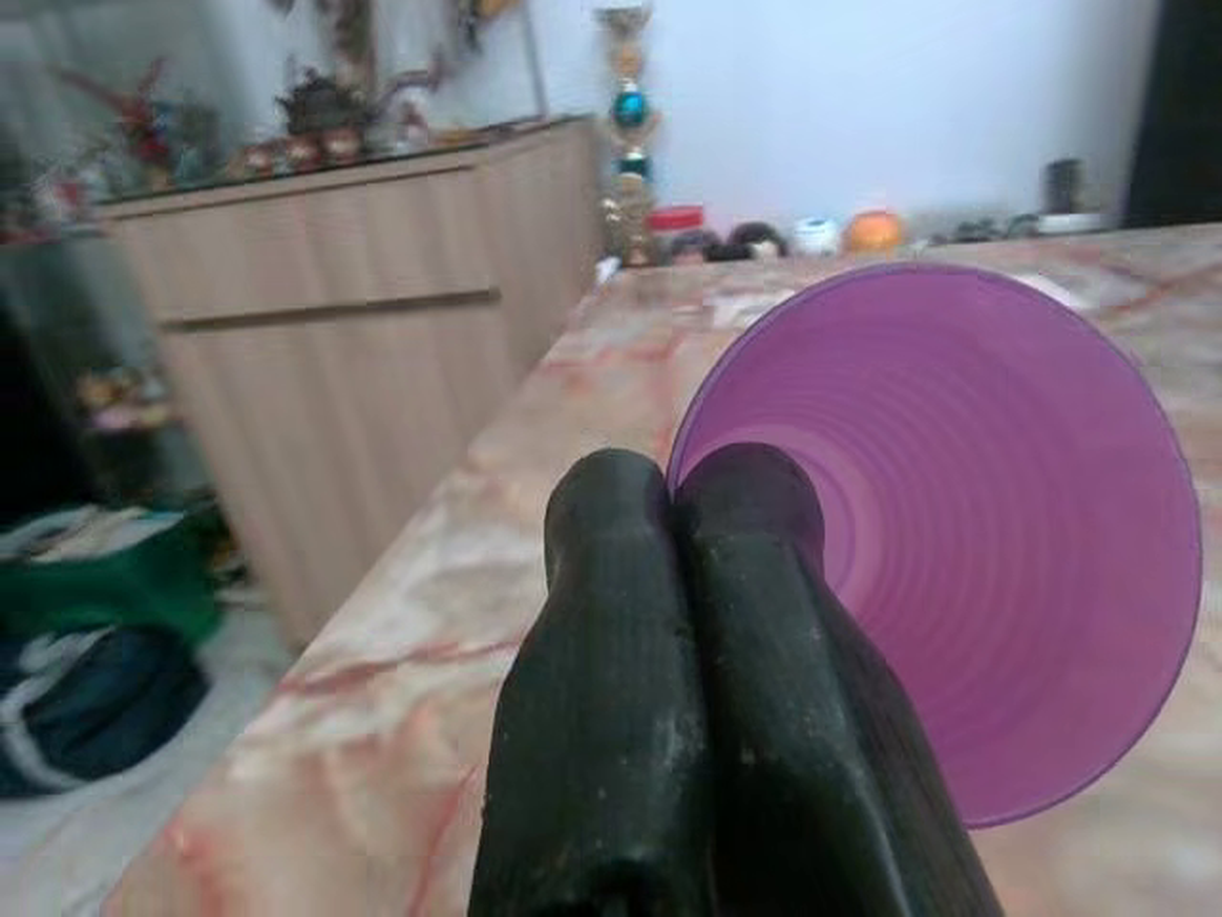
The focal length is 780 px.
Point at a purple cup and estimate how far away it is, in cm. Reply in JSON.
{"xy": [955, 537], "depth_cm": 14.2}
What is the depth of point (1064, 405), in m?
0.118
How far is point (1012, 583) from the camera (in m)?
0.130
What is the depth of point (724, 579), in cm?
7.2
